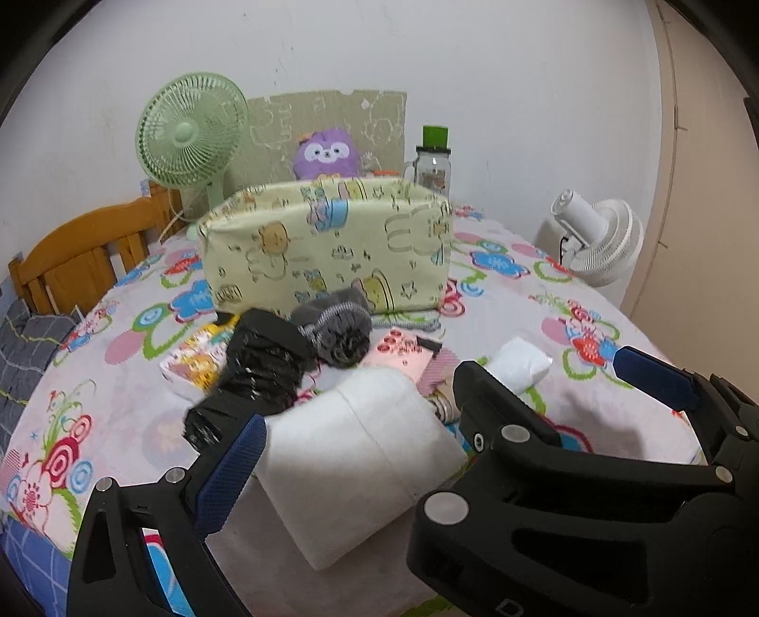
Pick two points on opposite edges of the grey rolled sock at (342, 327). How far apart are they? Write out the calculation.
Real span ≈ 4.3 cm
Opposite edges: (312, 343), (370, 314)
Span in the image = sqrt((370 - 312)^2 + (343 - 314)^2) = 65 px
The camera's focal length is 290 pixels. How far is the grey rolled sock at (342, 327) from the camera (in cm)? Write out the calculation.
Distance = focal length * real span / span in the image = 290 * 4.3 / 65 = 19.2 cm
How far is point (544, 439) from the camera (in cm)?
6.2
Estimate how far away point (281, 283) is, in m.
0.208
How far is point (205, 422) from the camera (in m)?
0.118
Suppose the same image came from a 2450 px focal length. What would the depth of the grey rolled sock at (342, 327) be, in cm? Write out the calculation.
Distance = focal length * real span / span in the image = 2450 * 4.3 / 65 = 162.1 cm
